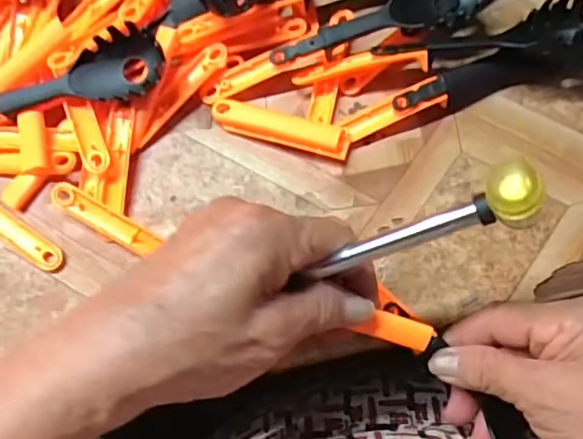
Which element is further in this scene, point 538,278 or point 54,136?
point 54,136

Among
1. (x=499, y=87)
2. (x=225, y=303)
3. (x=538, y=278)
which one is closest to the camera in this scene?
(x=225, y=303)

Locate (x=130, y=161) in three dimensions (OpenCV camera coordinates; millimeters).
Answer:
(-91, -33, 310)

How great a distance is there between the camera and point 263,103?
12.65 inches

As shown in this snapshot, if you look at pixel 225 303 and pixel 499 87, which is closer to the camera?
pixel 225 303

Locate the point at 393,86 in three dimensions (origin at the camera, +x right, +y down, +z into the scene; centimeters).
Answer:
(6.0, -7.8, 32.1)

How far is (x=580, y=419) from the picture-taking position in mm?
215

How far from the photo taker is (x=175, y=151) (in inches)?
12.46

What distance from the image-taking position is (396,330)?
0.256 metres

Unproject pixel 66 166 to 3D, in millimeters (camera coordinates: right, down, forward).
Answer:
(-126, -29, 305)

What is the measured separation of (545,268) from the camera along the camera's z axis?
0.931 ft

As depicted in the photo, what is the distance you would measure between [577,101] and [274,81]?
0.175 meters

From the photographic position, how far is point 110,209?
30.1cm

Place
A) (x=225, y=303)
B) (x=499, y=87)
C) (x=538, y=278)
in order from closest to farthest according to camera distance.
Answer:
(x=225, y=303) → (x=538, y=278) → (x=499, y=87)

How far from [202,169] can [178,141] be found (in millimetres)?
23

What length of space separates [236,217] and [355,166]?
0.381ft

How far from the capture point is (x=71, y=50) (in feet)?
1.029

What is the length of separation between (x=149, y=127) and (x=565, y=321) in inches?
9.43

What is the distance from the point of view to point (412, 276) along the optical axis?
28.9 cm

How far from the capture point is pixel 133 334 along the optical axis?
0.186m

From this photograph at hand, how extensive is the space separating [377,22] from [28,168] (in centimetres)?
20.8

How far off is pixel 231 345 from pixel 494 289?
15.7 cm

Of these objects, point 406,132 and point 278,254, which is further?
point 406,132
